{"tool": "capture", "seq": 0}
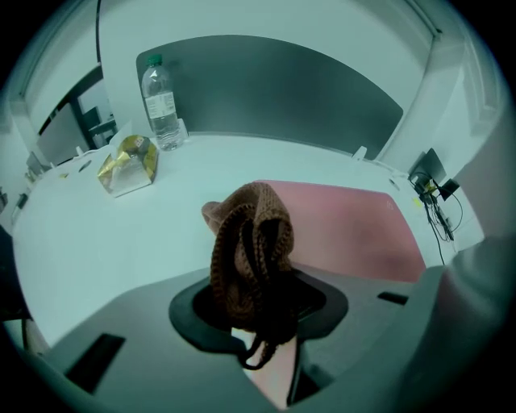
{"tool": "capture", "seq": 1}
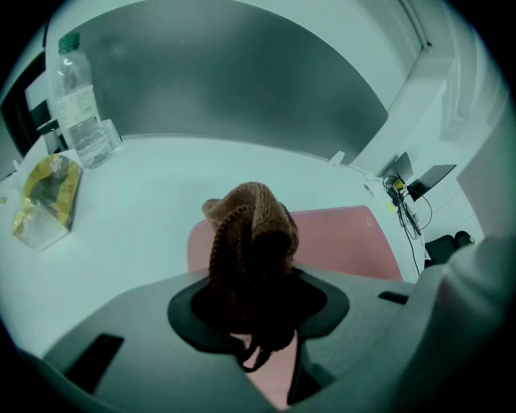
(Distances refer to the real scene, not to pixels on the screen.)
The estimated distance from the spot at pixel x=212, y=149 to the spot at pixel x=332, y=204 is 26.3 cm.
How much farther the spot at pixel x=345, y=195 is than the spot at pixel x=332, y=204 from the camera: 4.5 cm.
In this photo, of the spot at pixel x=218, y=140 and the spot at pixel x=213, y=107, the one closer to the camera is the spot at pixel x=213, y=107.
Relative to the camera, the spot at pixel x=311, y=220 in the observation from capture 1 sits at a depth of 18.5 cm.
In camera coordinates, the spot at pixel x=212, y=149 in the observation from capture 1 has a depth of 21.1 cm.
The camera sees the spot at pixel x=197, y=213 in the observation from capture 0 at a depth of 16.1 cm.
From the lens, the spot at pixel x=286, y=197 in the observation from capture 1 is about 19.6 cm away.
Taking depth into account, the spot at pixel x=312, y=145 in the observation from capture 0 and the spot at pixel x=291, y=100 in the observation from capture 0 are 15.4 cm apart.
